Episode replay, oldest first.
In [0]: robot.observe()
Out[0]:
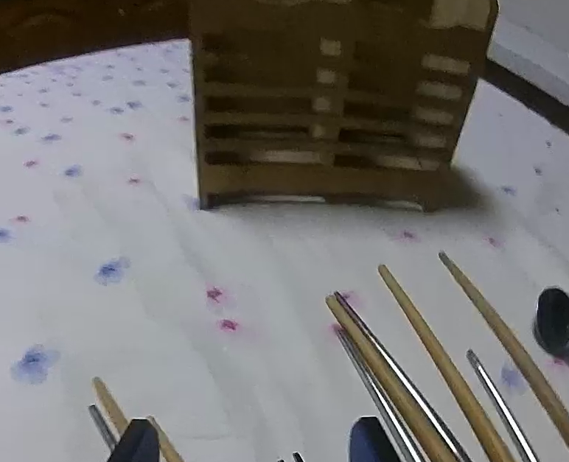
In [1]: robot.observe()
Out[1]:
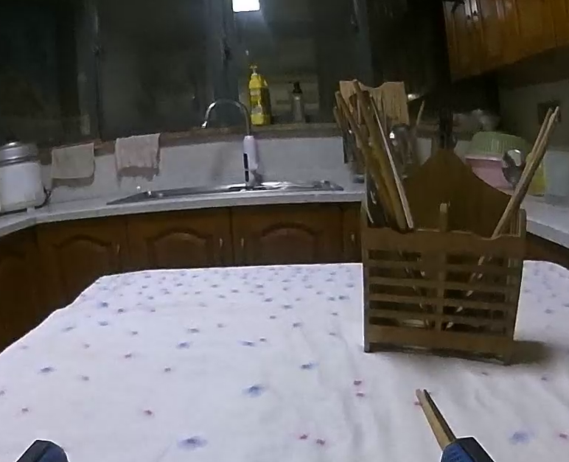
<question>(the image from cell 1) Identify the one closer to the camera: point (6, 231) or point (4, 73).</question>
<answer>point (6, 231)</answer>
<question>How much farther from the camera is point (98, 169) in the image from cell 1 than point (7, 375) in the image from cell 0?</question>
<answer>179.3 centimeters</answer>
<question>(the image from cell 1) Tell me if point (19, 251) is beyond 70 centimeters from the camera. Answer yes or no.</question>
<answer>yes</answer>
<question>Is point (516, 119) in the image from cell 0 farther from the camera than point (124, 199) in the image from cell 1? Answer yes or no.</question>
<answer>no</answer>
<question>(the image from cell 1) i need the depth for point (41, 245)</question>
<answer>approximately 144.4 centimeters</answer>
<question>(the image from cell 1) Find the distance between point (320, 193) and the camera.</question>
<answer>approximately 143.7 centimeters</answer>
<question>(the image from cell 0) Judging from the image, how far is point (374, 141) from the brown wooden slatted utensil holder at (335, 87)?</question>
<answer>approximately 3.8 centimeters</answer>
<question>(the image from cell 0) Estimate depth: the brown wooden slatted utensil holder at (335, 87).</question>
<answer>approximately 21.2 centimeters</answer>
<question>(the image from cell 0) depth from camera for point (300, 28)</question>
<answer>approximately 19.0 centimeters</answer>
